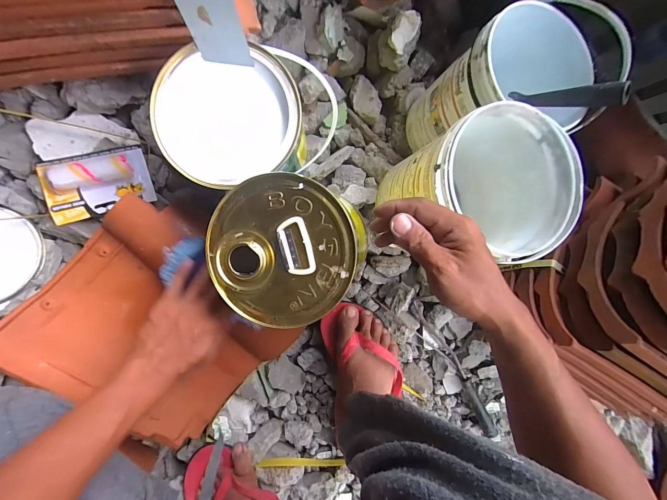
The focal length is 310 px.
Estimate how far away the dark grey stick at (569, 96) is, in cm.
41.9
